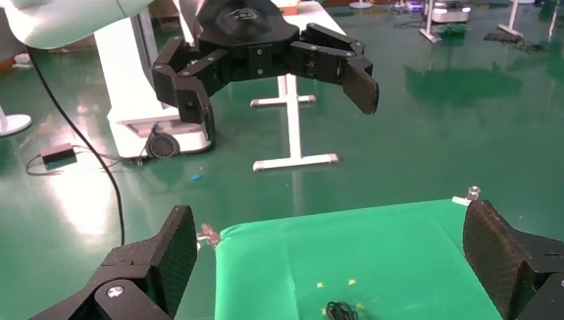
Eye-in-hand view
**How much depth separates the spot at <261, 318> from the spot at <427, 223>?**
7.8 in

**How much distance separates the camera from the spot at <415, 255>?**
32.6 in

**Of the spot at <354, 240> and the spot at <256, 306>, which lies nearer to the camera?**
the spot at <256, 306>

